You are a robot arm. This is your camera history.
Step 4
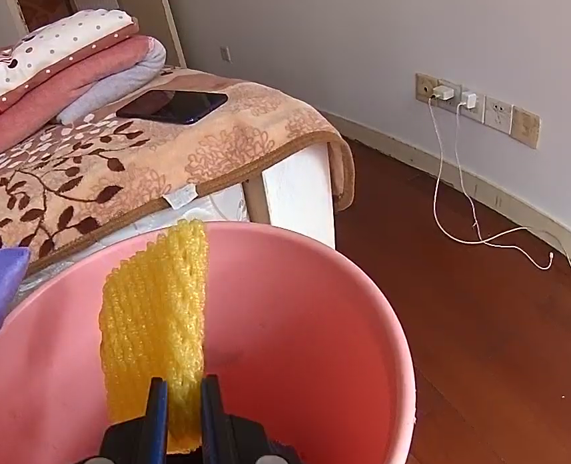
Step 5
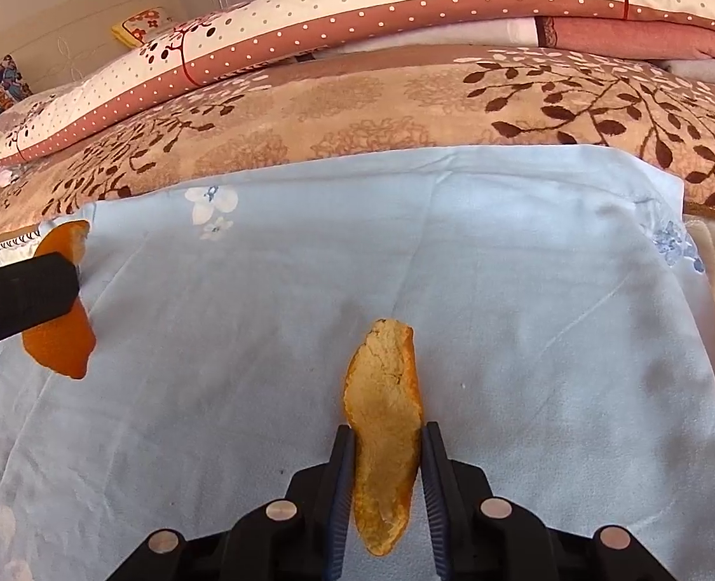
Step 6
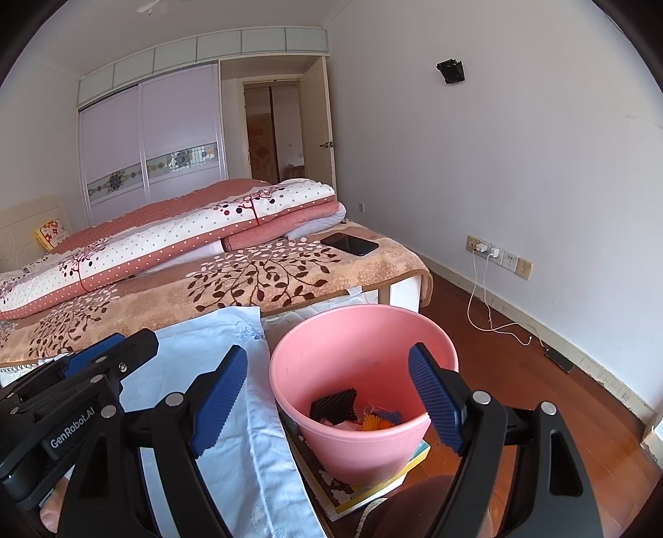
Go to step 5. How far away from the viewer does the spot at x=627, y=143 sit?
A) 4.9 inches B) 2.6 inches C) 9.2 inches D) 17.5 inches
C
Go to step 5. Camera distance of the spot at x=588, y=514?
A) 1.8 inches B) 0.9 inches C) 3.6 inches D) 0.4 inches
C
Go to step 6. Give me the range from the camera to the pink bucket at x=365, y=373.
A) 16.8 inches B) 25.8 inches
A
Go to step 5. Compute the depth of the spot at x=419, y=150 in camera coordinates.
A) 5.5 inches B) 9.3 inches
B
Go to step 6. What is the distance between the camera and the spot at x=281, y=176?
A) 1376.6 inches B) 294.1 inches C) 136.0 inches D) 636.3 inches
C
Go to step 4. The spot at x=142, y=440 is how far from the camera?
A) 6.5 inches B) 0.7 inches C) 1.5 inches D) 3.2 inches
D
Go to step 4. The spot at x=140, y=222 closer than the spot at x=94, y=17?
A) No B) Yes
B
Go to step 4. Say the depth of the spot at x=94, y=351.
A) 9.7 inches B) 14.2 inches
A
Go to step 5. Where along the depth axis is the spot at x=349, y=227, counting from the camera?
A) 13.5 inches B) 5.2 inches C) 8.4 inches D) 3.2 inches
C
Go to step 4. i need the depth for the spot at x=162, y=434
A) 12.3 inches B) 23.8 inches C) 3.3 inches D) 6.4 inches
C
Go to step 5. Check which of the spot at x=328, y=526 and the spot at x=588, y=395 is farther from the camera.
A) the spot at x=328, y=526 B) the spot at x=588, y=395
B
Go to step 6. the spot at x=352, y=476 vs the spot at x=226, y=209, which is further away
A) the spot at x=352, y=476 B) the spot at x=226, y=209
B
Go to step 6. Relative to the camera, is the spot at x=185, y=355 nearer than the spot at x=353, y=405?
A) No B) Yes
B
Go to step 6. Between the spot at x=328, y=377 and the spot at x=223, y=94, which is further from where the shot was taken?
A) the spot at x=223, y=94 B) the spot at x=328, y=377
A
